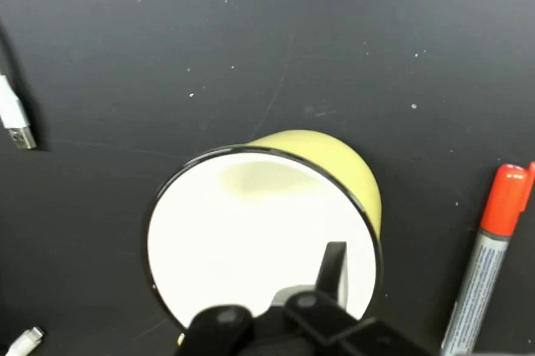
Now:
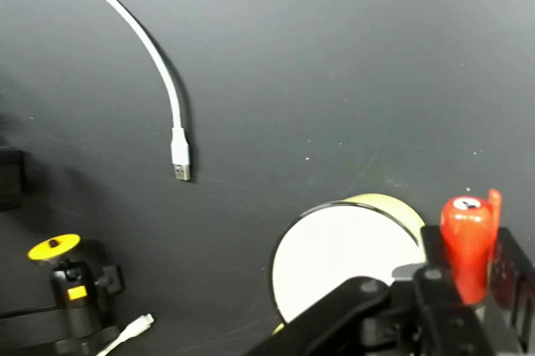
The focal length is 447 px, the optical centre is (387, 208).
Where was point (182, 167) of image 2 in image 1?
[20, 131]
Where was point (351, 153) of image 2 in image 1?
[249, 78]
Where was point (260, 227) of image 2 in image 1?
[150, 197]
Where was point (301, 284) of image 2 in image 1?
[192, 275]
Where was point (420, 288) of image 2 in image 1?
on the gripper
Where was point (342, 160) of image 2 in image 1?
[239, 90]
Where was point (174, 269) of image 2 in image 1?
[51, 267]
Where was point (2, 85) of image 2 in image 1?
out of view
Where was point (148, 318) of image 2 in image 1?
[35, 333]
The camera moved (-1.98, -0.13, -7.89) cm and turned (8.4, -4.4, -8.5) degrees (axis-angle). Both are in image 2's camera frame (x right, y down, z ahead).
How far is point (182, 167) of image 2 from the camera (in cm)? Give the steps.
Same point in image 1: (20, 131)
Lens distortion: small
Without the rotation = (20, 131) rotated by (-8.4, 4.4, 8.5) degrees = (90, 153)
Parallax in x = 90 - 182 = -92 px
Pixels from centre = 90 - 387 = -297 px
Depth = (focal length * move right - pixels from centre * move ahead) / parallax = (447 * (-1.98) - (-297) * (-7.89)) / (-92) = (-885.06 - 2343.33) / (-92) = -3228.39 / (-92) = 35.1 cm
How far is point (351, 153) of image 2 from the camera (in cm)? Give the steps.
Same point in image 1: (249, 78)
Lens distortion: small
Without the rotation = (249, 78) rotated by (-8.4, 4.4, 8.5) degrees = (304, 133)
Parallax in x = 304 - 351 = -47 px
Pixels from centre = 304 - 387 = -83 px
Depth = (focal length * move right - pixels from centre * move ahead) / parallax = (447 * (-1.98) - (-83) * (-7.89)) / (-47) = (-885.06 - 654.87) / (-47) = -1539.93 / (-47) = 32.8 cm
